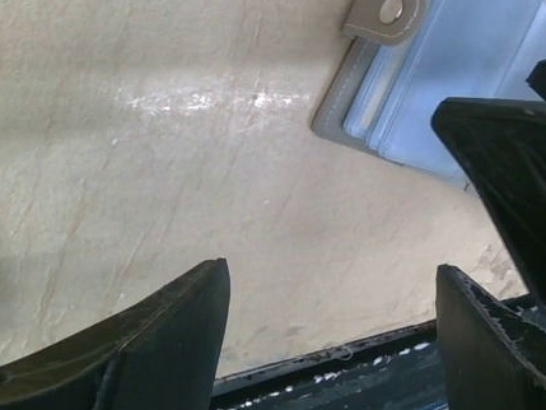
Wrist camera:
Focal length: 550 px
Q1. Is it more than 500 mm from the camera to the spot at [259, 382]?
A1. no

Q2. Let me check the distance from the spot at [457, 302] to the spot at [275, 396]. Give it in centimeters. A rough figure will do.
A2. As the crow flies, the spot at [457, 302] to the spot at [275, 396] is 20 cm.

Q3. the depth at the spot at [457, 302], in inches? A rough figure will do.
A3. The camera is separated from the spot at [457, 302] by 4 in.

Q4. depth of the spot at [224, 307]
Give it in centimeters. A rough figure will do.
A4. The spot at [224, 307] sits 15 cm from the camera.

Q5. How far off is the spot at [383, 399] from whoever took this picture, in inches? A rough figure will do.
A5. From the viewpoint of this photo, the spot at [383, 399] is 13 in away.

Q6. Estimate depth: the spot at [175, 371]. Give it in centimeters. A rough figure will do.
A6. The spot at [175, 371] has a depth from the camera of 11 cm.

